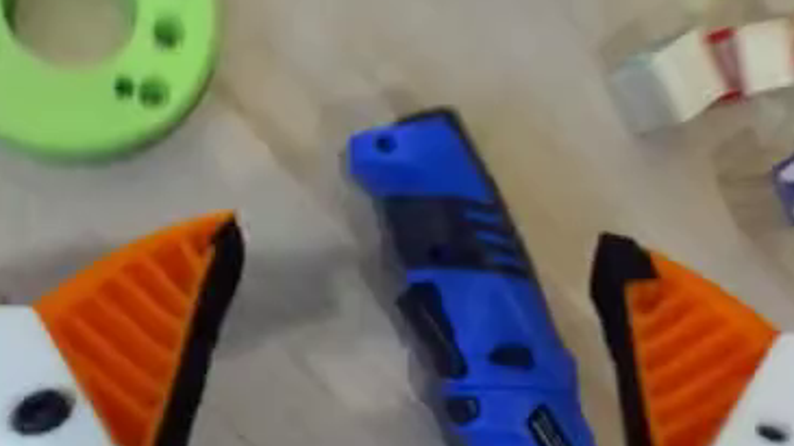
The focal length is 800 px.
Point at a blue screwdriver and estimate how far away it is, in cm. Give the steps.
Pixel: (481, 360)
Edges: (437, 392), (564, 346)
Span in the image = sqrt((564 - 437)^2 + (392 - 346)^2) = 135 px
Real span ≈ 4.3 cm
Depth = focal length * real span / span in the image = 800 * 4.3 / 135 = 25.5 cm
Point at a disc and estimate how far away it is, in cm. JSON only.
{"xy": [59, 5], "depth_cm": 25.0}
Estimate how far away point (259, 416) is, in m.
0.274
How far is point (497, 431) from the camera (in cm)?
25.2
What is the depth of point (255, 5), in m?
0.278
